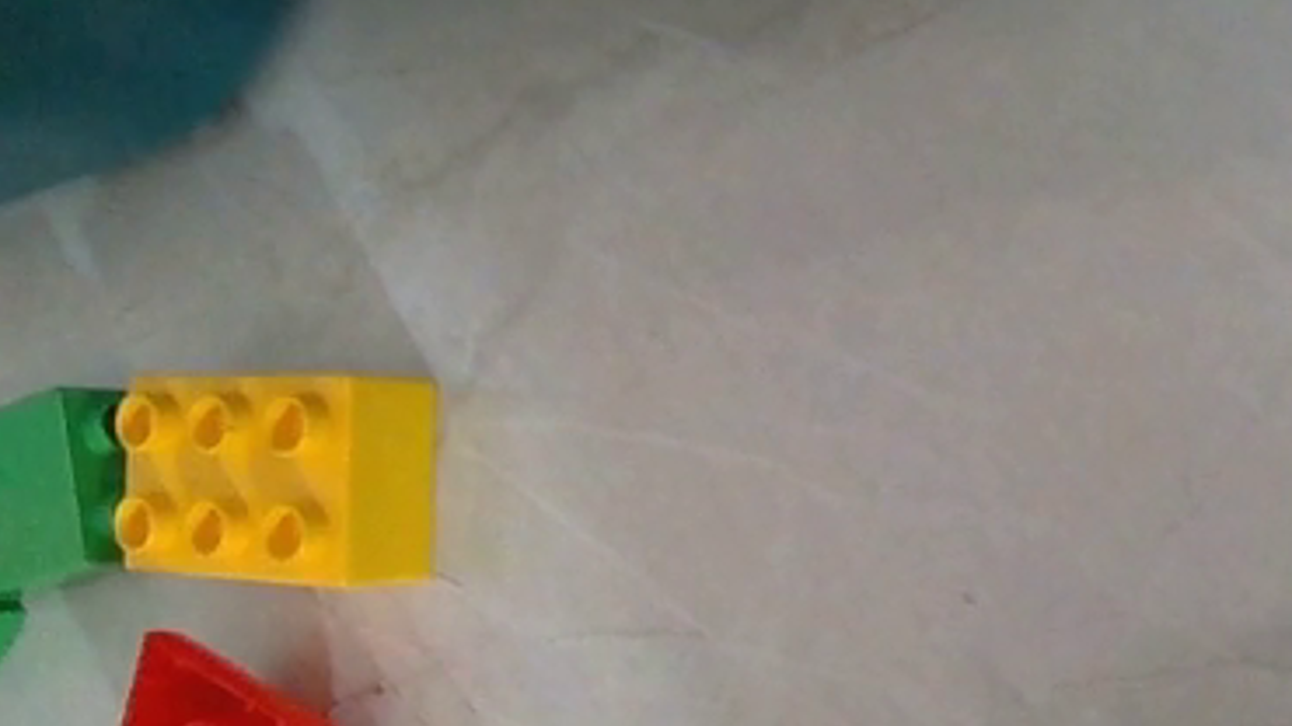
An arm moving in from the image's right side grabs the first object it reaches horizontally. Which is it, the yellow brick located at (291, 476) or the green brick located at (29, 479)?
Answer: the yellow brick
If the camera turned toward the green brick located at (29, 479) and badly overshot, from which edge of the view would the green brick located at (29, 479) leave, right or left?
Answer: right
